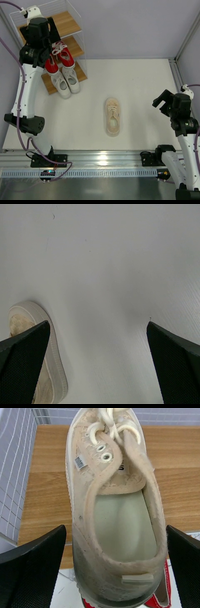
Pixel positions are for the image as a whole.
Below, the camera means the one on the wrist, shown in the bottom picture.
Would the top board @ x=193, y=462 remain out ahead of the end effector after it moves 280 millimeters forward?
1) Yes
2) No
2
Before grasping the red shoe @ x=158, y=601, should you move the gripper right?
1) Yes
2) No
1
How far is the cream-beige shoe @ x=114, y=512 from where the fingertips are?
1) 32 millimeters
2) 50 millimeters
1
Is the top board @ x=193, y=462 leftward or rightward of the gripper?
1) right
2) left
1
